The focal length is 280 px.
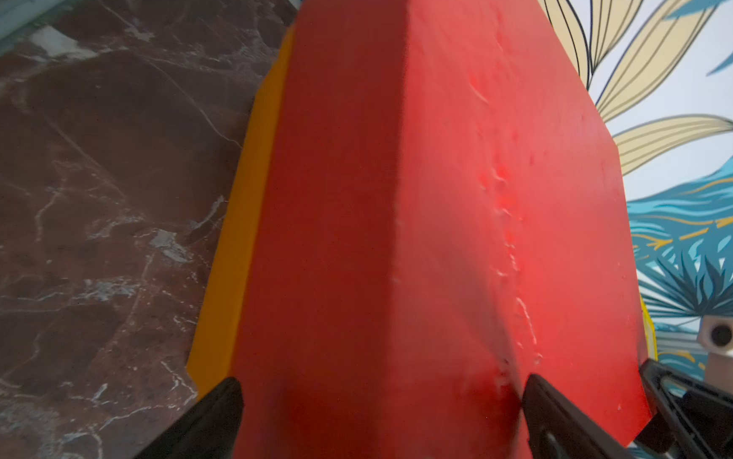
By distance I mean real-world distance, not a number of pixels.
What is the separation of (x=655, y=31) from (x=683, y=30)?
0.023 meters

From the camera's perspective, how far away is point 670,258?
51.0cm

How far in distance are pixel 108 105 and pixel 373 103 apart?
0.249 meters

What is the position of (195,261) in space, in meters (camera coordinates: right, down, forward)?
(-0.145, 0.025, 0.250)

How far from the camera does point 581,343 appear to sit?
0.480 ft

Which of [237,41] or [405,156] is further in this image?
[237,41]

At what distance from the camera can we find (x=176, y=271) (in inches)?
9.48

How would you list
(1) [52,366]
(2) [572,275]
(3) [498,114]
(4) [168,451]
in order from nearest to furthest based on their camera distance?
(4) [168,451]
(3) [498,114]
(2) [572,275]
(1) [52,366]

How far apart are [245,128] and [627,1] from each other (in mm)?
397

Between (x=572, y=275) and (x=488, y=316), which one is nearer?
(x=488, y=316)

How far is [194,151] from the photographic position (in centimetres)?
26.0

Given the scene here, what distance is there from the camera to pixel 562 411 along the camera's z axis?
0.073 m

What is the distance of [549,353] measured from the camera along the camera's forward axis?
0.116m

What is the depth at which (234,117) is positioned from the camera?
0.286 metres

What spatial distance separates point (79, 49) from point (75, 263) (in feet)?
0.492

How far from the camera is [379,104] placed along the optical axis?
88mm

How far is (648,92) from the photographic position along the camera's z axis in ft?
1.038

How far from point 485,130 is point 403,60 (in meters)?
0.043

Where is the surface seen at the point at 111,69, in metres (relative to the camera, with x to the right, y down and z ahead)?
(-0.201, -0.118, 0.233)

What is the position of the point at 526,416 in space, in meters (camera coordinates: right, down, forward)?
(0.052, 0.057, 0.090)

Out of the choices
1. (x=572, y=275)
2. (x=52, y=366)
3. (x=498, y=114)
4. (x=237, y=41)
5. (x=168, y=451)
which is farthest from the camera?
(x=237, y=41)

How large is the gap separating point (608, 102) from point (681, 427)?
32.8 cm

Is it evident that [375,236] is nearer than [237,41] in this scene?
Yes
